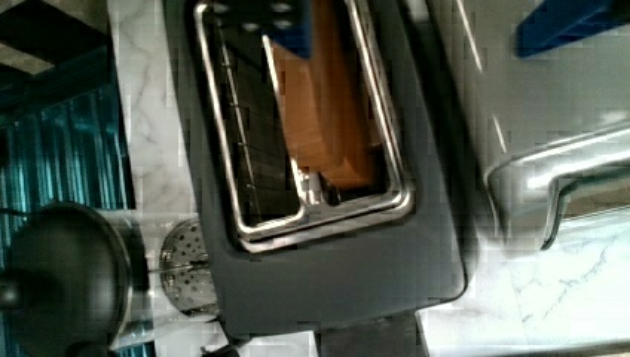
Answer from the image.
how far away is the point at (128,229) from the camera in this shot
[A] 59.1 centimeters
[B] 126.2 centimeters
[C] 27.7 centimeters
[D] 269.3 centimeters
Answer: [C] 27.7 centimeters
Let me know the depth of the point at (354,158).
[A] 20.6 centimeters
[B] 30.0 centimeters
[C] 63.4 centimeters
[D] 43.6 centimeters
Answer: [A] 20.6 centimeters
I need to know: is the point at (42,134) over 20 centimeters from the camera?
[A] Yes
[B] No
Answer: [A] Yes
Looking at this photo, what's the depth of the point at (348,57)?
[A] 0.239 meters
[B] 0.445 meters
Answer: [A] 0.239 meters
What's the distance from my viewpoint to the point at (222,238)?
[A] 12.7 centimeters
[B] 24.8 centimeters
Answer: [B] 24.8 centimeters
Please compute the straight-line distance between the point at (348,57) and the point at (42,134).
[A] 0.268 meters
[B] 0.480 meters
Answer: [B] 0.480 meters
